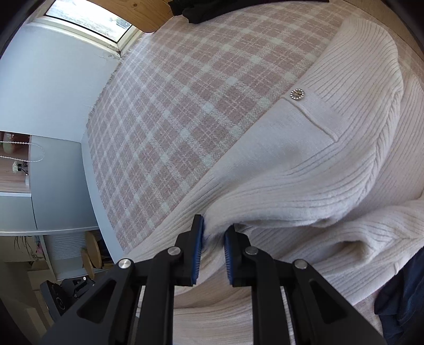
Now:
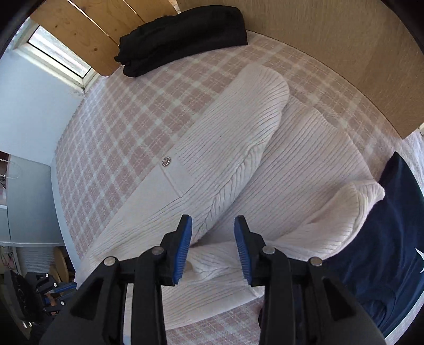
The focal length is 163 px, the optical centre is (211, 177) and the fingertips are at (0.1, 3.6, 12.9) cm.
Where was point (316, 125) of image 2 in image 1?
[417, 90]
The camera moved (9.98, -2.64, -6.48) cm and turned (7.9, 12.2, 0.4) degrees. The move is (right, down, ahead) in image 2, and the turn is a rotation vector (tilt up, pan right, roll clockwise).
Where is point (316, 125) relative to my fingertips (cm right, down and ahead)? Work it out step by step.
In image 1: (417, 90)
Lens distortion: too large to triangulate
Estimated depth ≈ 15.6 cm
Right of the camera ≈ 12.4 cm
Down from the camera ≈ -6.1 cm
From the fingertips = (right, down, depth) - fingertips = (12.4, -6.1, 15.6) - (0.1, 3.6, 12.9) = (12.3, -9.7, 2.7) cm
Between the fingers? no
